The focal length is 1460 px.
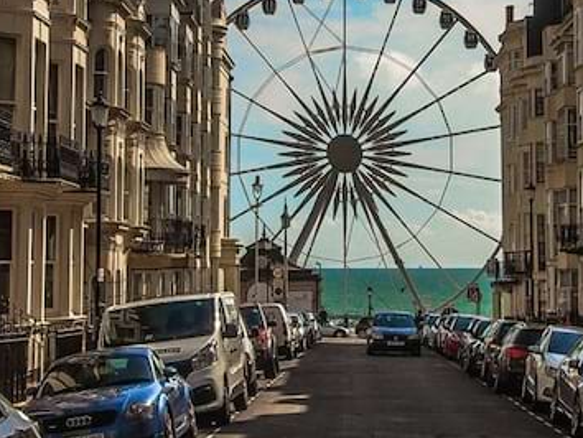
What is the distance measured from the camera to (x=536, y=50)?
7366cm

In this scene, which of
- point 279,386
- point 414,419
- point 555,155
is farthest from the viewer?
point 555,155

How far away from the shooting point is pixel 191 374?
76.5 ft

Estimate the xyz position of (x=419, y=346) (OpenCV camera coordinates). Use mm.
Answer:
(4773, 4768, 54605)

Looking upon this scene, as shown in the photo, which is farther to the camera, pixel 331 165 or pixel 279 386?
pixel 331 165

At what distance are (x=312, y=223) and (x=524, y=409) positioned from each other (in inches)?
1443

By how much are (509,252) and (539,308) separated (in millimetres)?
9143

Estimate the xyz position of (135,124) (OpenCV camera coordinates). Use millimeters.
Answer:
(-4770, -2907, 44838)

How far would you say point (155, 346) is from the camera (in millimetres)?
23925

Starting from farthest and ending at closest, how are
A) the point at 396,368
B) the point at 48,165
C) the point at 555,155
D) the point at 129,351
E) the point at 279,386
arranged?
the point at 555,155, the point at 396,368, the point at 279,386, the point at 48,165, the point at 129,351

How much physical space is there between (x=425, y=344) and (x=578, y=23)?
19390mm

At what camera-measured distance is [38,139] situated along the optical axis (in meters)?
29.9

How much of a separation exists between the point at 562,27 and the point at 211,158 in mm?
20243

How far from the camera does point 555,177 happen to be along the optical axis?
200ft

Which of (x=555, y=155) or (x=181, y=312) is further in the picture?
(x=555, y=155)

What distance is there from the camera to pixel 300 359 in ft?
168

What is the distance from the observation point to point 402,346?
177 feet

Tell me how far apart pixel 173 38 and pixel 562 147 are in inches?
668

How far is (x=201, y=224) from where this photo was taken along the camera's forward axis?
6462cm

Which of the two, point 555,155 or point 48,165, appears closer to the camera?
point 48,165

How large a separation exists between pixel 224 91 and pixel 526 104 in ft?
52.0

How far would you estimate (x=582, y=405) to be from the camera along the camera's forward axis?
2090 cm

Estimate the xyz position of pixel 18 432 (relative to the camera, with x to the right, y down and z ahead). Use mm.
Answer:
(-1962, 1534, 10684)
